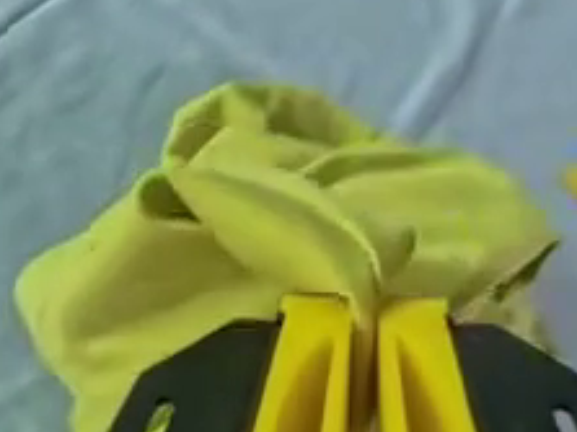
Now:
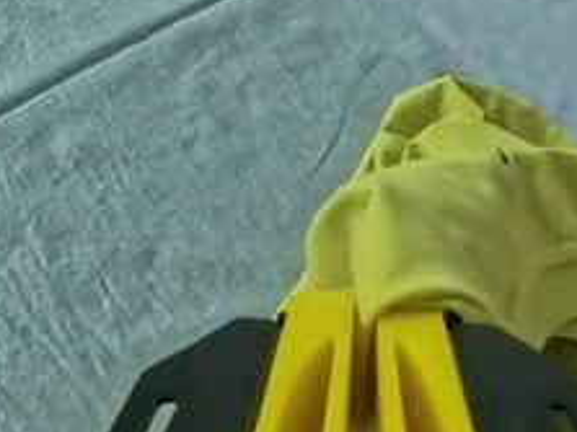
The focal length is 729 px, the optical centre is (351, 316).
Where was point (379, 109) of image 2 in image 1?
[161, 131]
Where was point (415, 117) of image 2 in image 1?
[196, 134]
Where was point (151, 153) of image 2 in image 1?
out of view
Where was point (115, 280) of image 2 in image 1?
out of view
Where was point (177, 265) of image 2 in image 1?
out of view
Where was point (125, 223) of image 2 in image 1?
out of view
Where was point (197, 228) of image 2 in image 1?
out of view
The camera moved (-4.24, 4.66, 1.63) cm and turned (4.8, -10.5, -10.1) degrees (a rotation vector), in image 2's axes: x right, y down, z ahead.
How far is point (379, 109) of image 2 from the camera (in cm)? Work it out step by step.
Match in image 1: (161, 131)
Lens distortion: too large to triangulate
Depth ≈ 54.3 cm
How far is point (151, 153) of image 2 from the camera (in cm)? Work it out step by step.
Match in image 1: out of view, so can't triangulate
Depth ≈ 44.7 cm
